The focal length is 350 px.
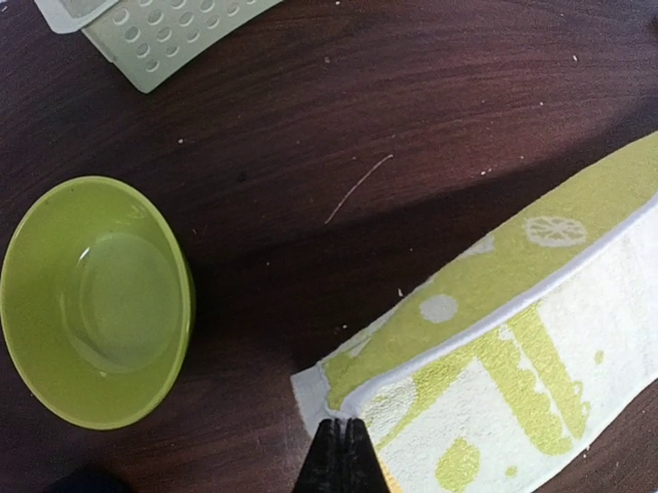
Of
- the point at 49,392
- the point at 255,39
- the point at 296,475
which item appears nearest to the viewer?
the point at 49,392

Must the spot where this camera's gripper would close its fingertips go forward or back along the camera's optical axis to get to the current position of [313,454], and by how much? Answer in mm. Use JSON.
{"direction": "back", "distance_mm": 21}

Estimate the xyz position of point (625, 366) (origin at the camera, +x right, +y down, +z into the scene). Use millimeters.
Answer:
(212, 81, 185)

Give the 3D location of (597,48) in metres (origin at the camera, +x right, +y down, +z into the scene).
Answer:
(0.239, -0.192, 0.215)

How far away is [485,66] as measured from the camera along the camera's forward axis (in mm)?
201

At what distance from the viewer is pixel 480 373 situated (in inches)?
6.95

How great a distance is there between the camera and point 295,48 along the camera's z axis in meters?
0.192

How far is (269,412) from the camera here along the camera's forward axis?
17.1 cm

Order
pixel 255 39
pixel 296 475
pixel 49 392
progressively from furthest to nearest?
pixel 255 39 > pixel 296 475 > pixel 49 392

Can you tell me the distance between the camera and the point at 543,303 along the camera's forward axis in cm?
18.4

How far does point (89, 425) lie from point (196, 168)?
0.145m

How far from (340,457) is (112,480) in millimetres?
191

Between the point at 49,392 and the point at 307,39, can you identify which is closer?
the point at 49,392

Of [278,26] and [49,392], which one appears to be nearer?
[49,392]

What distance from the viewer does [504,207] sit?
19.1cm

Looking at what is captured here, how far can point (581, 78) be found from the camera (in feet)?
0.683

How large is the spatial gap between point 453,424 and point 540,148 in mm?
184

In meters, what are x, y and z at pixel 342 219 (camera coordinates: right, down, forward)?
(0.003, -0.020, 0.183)

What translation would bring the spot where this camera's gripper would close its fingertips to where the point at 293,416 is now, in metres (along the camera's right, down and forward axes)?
(-0.025, 0.033, 0.079)

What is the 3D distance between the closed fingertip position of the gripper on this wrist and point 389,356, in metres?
0.029

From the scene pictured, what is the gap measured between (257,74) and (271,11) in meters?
0.057

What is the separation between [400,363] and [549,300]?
13.8 centimetres

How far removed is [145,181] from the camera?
0.583ft

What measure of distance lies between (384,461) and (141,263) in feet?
0.560

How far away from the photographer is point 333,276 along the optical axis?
0.180 meters

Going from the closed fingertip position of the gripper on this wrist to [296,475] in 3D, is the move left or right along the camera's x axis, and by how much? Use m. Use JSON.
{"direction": "left", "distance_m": 0.024}
